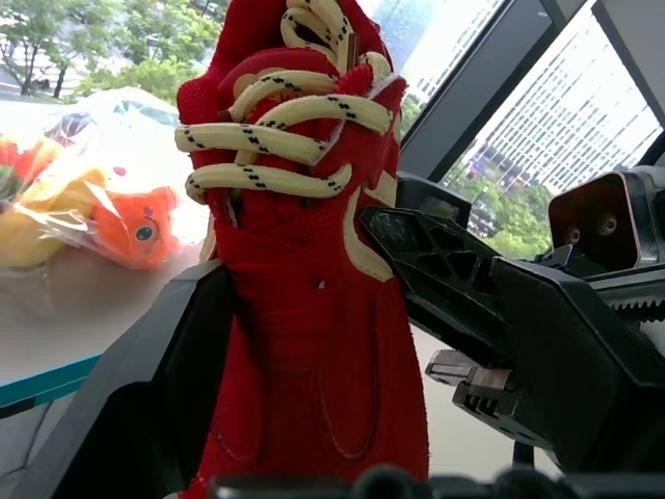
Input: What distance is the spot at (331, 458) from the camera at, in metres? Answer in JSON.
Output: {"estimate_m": 0.092}
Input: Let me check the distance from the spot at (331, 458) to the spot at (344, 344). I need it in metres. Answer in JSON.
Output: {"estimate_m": 0.026}
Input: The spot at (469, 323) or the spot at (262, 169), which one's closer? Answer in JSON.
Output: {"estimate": "spot at (262, 169)"}
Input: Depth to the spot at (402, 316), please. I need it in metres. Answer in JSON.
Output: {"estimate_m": 0.108}
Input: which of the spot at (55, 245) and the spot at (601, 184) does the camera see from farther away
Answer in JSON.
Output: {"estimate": "spot at (55, 245)"}
